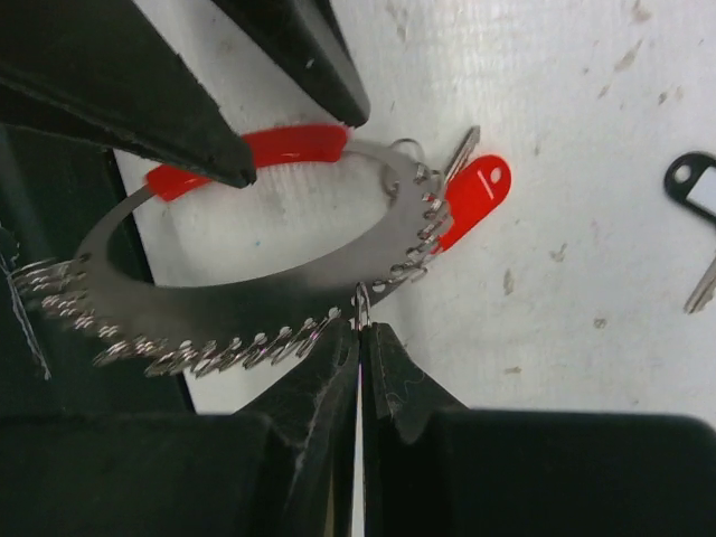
Prompt: what's the real distance the point at (176, 107) to the point at (181, 101)
Response: 4 mm.

Prompt: The point at (677, 31) — depth?
[a] 91 mm [b] 176 mm
Response: b

Prompt: Guess how far the point at (181, 101) is from the lens.
[a] 51 mm [b] 186 mm [c] 121 mm [d] 79 mm
Response: c

Prompt: The point at (87, 206) to the point at (367, 294), how far?
[a] 257 mm [b] 146 mm
Response: b

